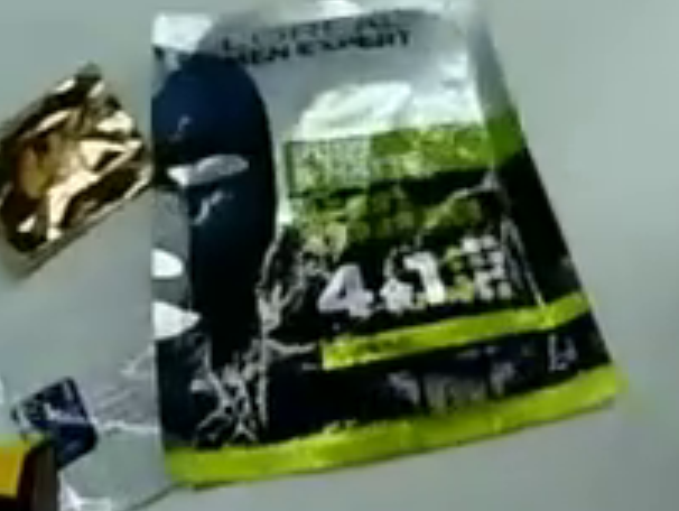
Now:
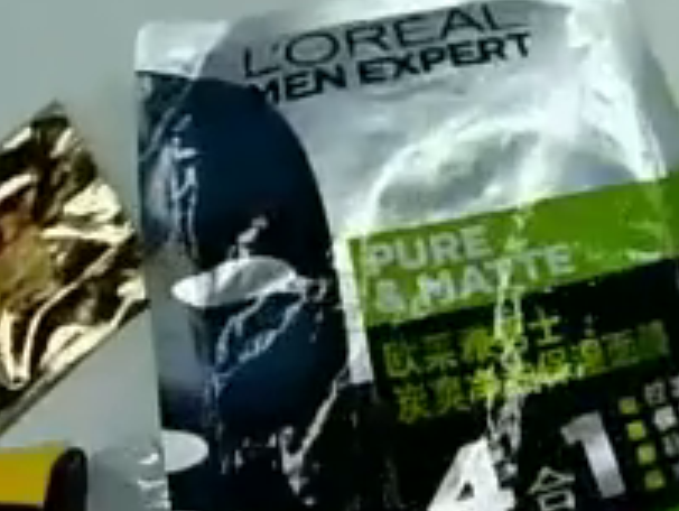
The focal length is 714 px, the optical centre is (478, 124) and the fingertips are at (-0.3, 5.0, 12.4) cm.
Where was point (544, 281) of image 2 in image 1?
[401, 173]
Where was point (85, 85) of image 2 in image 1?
[114, 54]
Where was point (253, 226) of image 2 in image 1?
[223, 138]
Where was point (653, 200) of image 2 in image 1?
[478, 131]
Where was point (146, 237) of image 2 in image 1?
[151, 144]
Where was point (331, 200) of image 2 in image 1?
[274, 123]
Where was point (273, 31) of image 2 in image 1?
[245, 25]
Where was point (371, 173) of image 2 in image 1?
[301, 108]
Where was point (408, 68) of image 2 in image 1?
[330, 48]
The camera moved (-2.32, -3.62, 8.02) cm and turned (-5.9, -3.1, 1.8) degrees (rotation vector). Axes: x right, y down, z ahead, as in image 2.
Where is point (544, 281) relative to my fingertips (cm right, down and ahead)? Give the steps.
In image 1: (401, 173)
Lens distortion: small
Without the rotation = (401, 173) rotated by (5.9, 3.1, -1.8) degrees = (440, 101)
Shift in y = 101 - 281 = -180 px
Pixels from centre = 101 - 124 = -23 px
Depth = (focal length × move down - pixels from centre × move ahead) / shift = (714 × (-3.62) - (-23) × 8.02) / (-180) = (-2584.68 - (-184.46)) / (-180) = -2400.22 / (-180) = 13.3 cm
Right of the camera = (x - centre x) × depth / focal length = (544 - 478) × 13.3 / 714 = 1.2 cm
Down from the camera = (y - centre y) × depth / focal length = (281 - 124) × 13.3 / 714 = 2.9 cm
Offset = (right, down, depth) - fingertips = (1.2, 2.9, 13.3) - (-0.3, 5.0, 12.4) = (1.5, -2.1, 0.9) cm
Would the fingertips close on that exact spot? no
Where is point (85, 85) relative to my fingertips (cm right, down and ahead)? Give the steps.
In image 1: (114, 54)
Lens distortion: large, but it has little effect on this depth
Without the rotation = (114, 54) rotated by (5.9, 3.1, -1.8) degrees = (153, -8)
Shift in y = -8 - 85 = -93 px
Pixels from centre = -8 - 124 = -132 px
Depth = (focal length × move down - pixels from centre × move ahead) / shift = (714 × (-3.62) - (-132) × 8.02) / (-93) = (-2584.68 - (-1058.64)) / (-93) = -1526.04 / (-93) = 16.4 cm
Right of the camera ≈ -10.1 cm
Down from the camera ≈ -1.0 cm
Offset = (right, down, depth) - fingertips = (-10.1, -1.0, 16.4) - (-0.3, 5.0, 12.4) = (-9.8, -6.0, 4.0) cm
Would the fingertips close on that exact spot? no
